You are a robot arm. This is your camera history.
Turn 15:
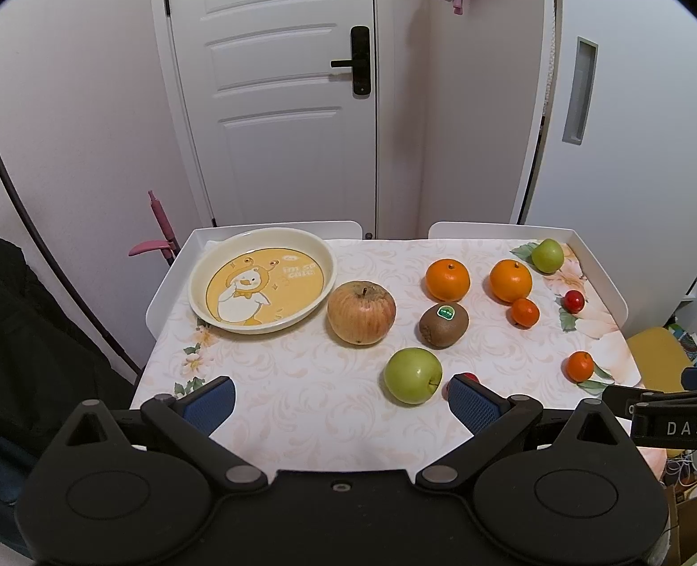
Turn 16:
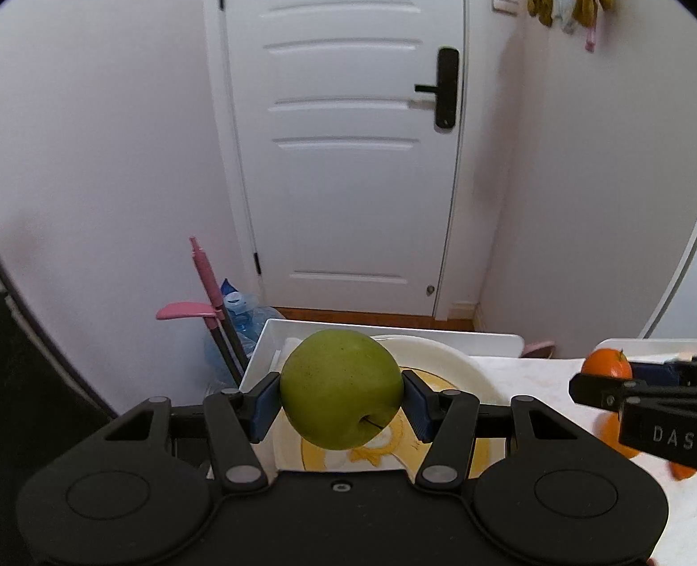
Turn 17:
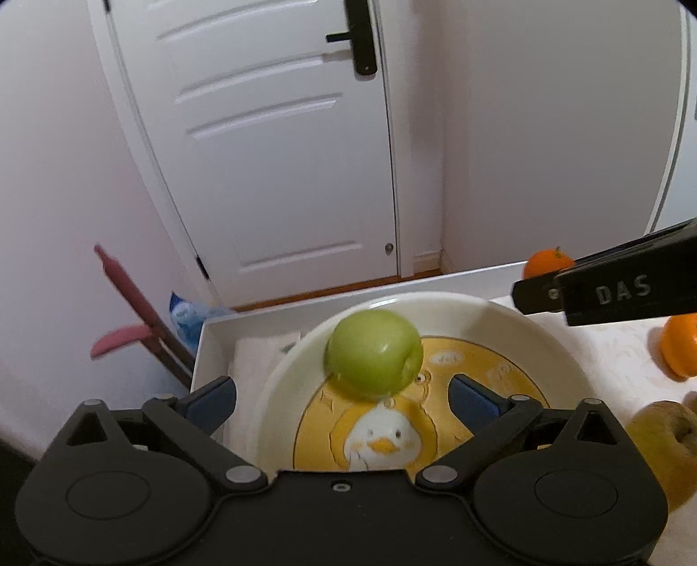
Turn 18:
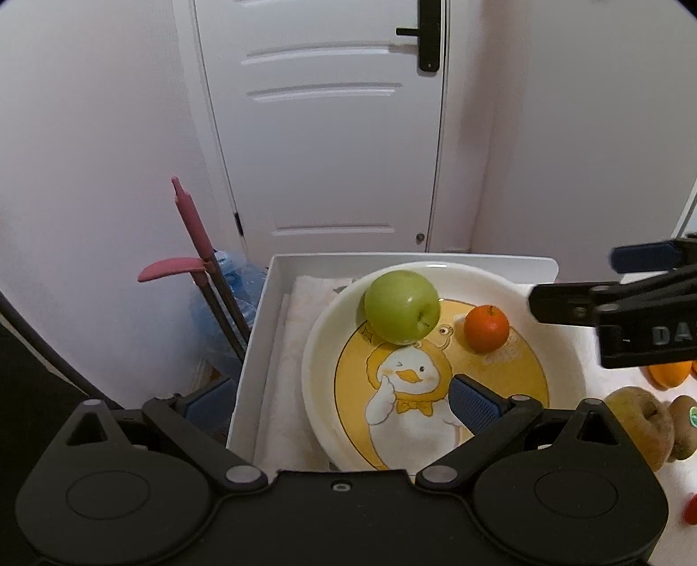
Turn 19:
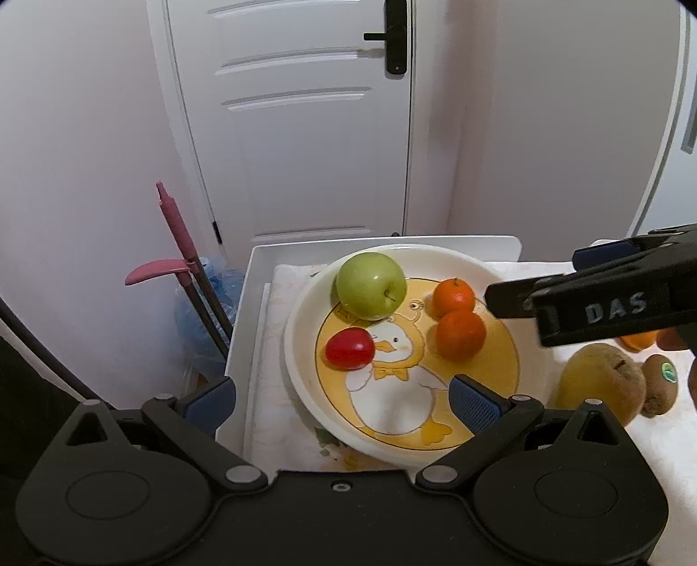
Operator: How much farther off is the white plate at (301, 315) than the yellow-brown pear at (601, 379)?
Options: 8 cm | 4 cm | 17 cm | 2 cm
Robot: 8 cm
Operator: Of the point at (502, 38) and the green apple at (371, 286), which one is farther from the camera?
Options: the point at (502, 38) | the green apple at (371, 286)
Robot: the point at (502, 38)
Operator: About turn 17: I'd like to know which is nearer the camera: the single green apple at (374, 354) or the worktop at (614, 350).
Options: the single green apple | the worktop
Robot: the single green apple
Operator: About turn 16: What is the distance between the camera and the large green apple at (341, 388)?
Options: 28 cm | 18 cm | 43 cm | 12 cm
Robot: 12 cm
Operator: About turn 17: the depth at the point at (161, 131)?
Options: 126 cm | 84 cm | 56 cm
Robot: 84 cm
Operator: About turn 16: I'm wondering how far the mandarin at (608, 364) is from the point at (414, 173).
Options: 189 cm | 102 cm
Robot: 102 cm
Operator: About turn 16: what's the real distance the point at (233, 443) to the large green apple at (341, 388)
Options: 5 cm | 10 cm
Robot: 5 cm
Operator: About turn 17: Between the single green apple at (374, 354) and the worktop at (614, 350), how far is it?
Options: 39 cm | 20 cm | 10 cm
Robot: 20 cm
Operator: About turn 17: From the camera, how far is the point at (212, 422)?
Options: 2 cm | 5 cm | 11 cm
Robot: 11 cm
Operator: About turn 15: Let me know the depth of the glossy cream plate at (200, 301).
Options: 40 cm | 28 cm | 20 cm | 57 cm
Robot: 40 cm
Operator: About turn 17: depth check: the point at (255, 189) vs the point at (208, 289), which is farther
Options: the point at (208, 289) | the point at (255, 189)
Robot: the point at (208, 289)
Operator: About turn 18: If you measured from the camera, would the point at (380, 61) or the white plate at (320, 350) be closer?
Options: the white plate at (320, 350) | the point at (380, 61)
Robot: the white plate at (320, 350)
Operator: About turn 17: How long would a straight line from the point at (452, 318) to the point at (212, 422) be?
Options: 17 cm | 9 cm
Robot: 17 cm
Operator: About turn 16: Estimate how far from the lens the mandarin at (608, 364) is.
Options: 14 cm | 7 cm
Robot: 14 cm
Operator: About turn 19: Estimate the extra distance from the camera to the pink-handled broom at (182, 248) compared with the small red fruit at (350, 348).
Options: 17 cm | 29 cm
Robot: 17 cm
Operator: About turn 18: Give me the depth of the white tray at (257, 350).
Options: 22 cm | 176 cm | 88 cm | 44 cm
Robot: 22 cm
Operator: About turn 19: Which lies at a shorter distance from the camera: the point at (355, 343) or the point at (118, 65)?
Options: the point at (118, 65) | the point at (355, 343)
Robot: the point at (355, 343)
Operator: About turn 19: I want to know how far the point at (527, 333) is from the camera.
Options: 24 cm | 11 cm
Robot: 24 cm
